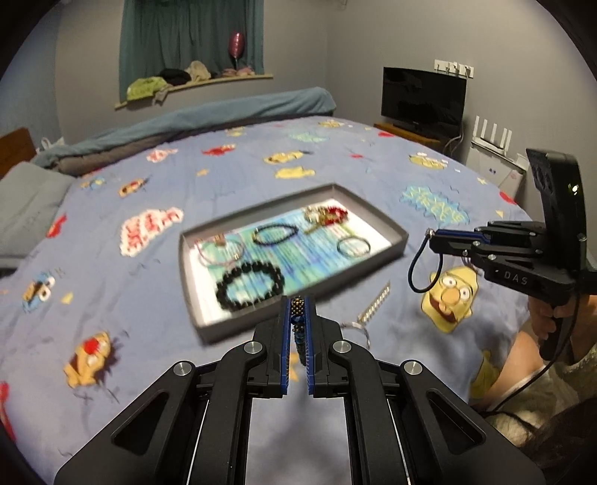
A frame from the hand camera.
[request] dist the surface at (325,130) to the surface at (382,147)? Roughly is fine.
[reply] 30 cm
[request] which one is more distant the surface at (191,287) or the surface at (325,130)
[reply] the surface at (325,130)
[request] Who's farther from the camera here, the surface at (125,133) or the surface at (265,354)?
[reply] the surface at (125,133)
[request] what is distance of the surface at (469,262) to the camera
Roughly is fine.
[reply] 30 cm
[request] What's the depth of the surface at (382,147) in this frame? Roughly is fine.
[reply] 73 cm
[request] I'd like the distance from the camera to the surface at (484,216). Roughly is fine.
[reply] 41 cm
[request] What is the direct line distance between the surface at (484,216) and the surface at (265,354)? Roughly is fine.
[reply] 58 cm
